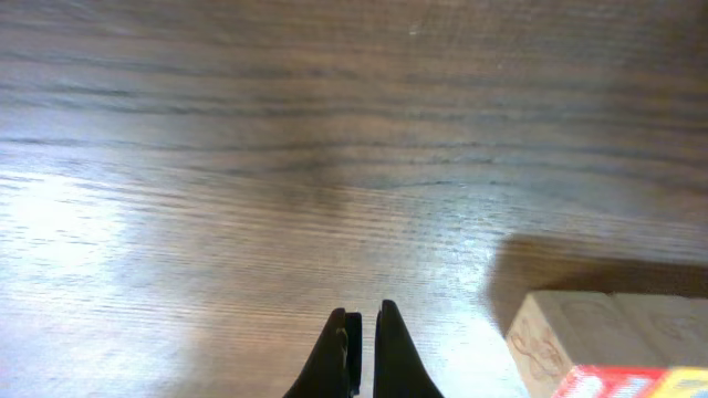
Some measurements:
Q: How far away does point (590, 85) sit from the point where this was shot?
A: 9.1 centimetres
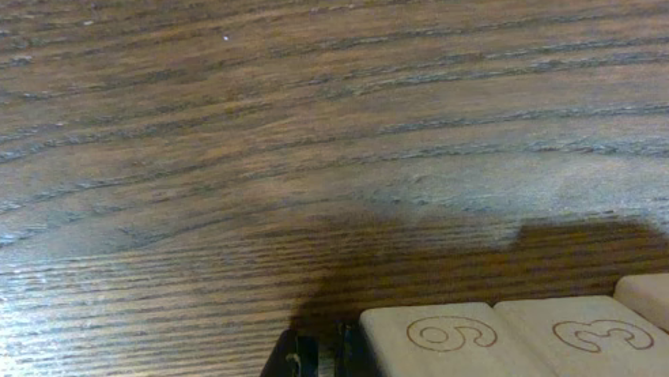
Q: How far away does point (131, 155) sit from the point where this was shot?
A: 8.1 centimetres
